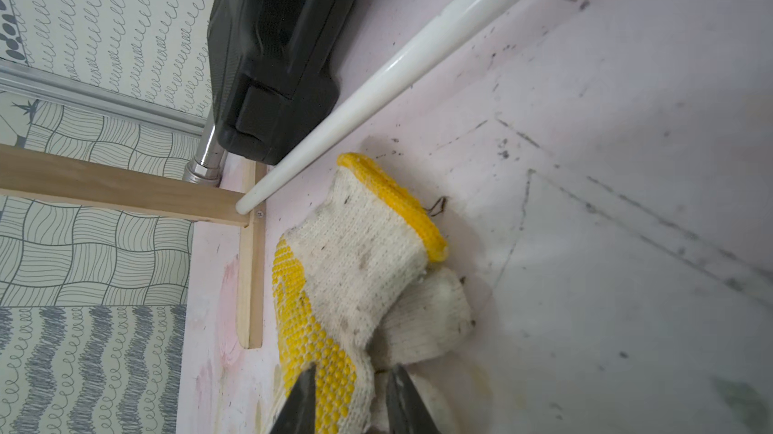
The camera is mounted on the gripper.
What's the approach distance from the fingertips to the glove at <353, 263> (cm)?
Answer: 5.1 cm
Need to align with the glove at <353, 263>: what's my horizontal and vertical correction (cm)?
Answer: 0.2 cm to the right, 0.6 cm up
